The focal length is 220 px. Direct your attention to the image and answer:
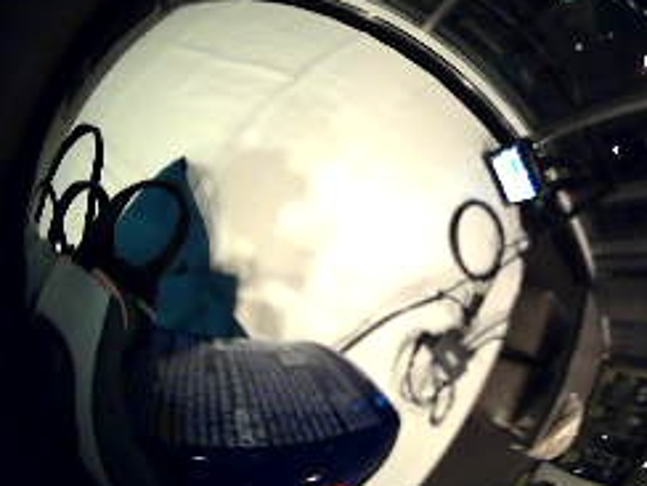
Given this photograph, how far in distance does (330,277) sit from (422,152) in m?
0.26

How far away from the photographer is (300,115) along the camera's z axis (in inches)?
12.23

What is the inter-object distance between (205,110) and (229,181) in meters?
0.15

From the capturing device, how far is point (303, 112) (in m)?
0.31

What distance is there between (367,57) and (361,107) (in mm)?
173

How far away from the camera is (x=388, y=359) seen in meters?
0.28

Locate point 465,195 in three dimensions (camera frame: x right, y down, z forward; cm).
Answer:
(24.7, -8.8, 32.2)

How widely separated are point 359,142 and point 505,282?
1.228ft

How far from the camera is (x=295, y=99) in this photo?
0.31 metres

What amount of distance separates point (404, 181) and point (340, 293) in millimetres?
192

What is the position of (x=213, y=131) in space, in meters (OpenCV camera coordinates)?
(-0.181, -0.171, 0.290)

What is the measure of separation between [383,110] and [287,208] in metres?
0.24

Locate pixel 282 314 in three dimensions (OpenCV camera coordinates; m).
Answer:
(-0.055, 0.091, 0.271)

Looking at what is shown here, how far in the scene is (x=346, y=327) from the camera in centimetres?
27.6

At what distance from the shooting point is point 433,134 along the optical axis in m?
0.33

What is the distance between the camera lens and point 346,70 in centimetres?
33.7

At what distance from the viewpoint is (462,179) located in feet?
1.07

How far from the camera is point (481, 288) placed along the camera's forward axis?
0.30 m
